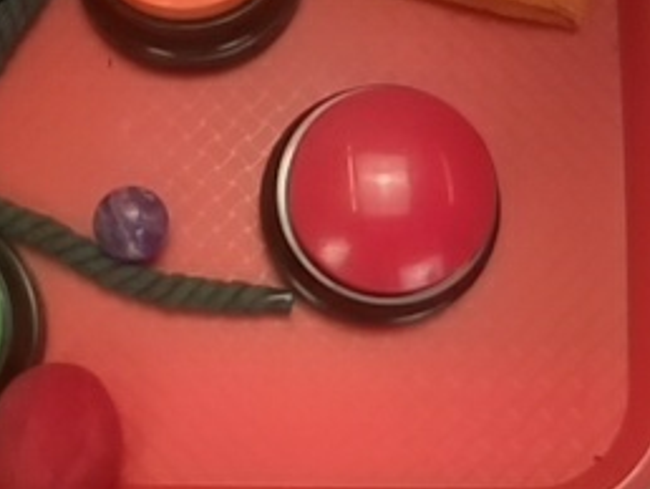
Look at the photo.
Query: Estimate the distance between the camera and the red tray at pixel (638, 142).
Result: 33.4 centimeters
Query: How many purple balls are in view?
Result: Just one
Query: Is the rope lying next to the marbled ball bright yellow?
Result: No, the rope is dark green.
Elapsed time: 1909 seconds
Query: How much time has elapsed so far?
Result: So far, 1909 seconds have elapsed.
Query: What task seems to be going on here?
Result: Possibly pressing or handling a button
